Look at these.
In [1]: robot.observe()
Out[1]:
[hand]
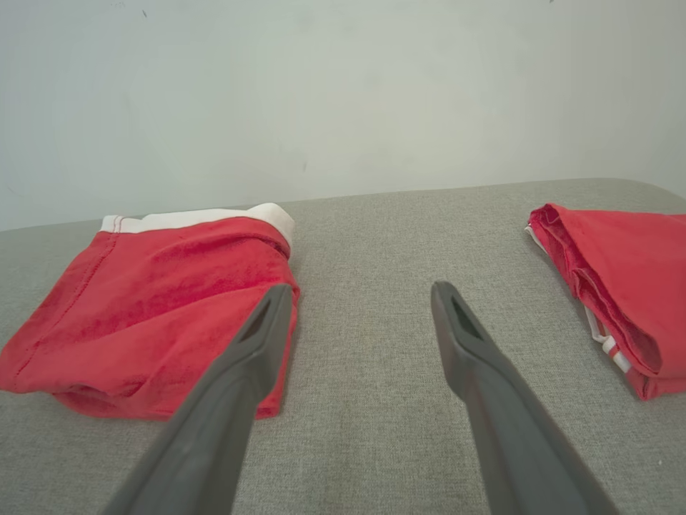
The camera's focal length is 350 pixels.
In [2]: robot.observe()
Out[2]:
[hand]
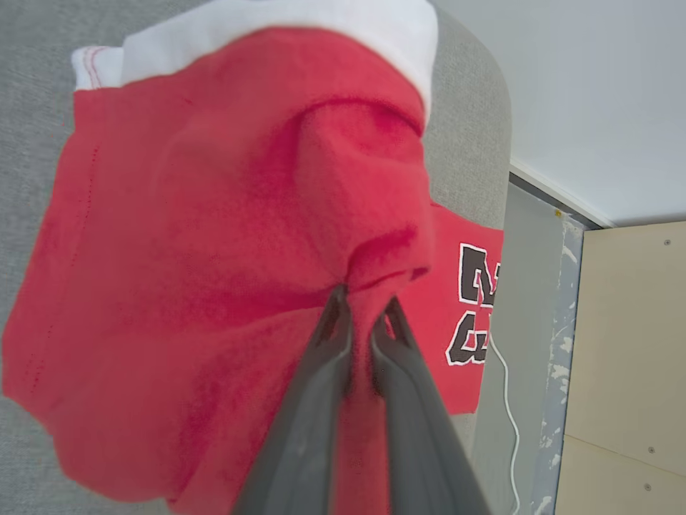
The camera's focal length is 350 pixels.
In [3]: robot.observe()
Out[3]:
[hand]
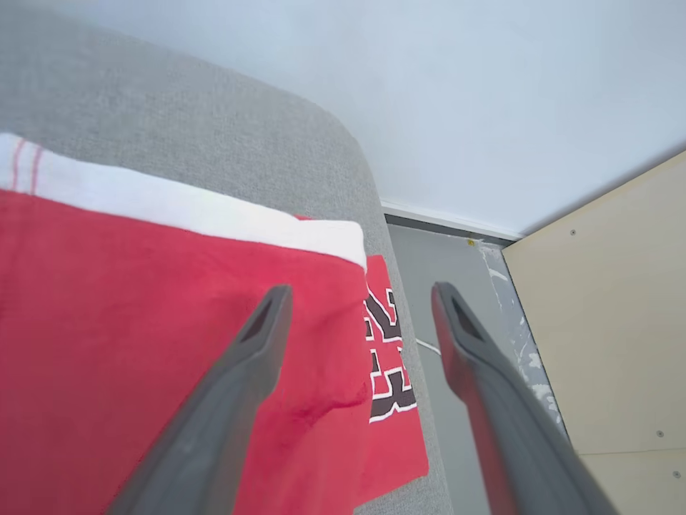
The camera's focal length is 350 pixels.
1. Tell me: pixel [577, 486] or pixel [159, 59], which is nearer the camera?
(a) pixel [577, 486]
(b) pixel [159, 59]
a
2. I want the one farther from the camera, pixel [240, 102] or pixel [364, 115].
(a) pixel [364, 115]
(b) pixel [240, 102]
a
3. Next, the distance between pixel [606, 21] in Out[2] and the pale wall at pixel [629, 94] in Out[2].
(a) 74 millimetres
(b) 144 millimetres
b
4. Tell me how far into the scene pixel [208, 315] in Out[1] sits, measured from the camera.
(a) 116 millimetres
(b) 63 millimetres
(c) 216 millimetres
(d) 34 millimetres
c
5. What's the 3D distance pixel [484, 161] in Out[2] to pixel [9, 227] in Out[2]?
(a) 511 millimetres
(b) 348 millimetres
b
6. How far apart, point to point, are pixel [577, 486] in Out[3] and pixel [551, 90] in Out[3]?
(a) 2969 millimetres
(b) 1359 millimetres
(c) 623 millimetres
c
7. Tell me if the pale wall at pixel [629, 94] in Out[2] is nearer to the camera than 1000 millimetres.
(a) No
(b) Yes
b
